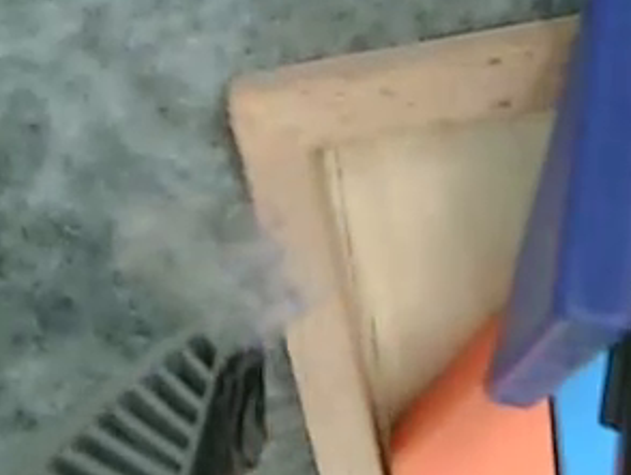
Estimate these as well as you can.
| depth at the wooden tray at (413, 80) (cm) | 12.3 |
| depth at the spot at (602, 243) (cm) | 10.6 |
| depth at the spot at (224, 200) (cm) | 13.4 |
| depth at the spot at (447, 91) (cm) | 12.4 |
